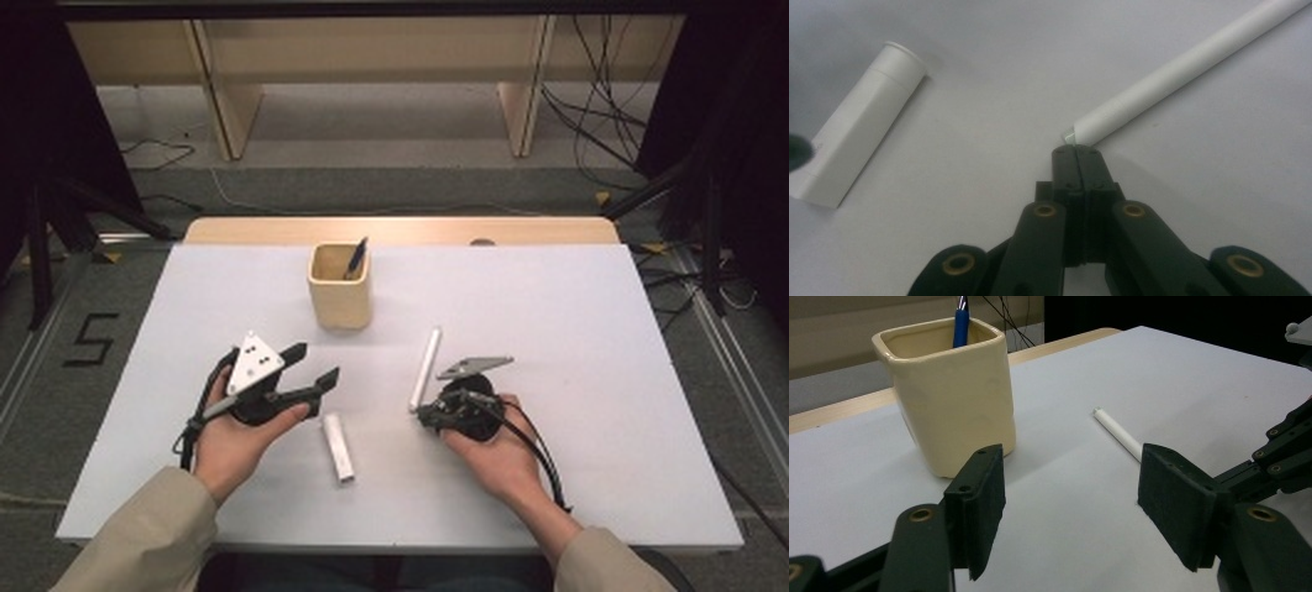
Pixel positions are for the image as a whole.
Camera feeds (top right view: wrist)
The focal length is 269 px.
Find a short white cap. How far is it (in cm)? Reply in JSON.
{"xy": [857, 123], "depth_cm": 13.2}
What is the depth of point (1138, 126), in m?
0.121
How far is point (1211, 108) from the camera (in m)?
0.117
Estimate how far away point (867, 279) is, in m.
0.116
